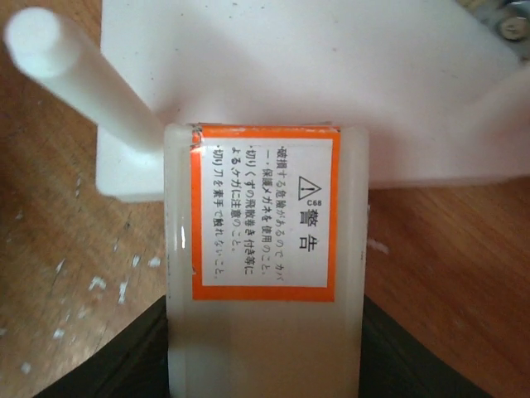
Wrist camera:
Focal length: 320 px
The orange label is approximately 1.3 inches in width.
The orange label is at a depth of 2.9 inches.
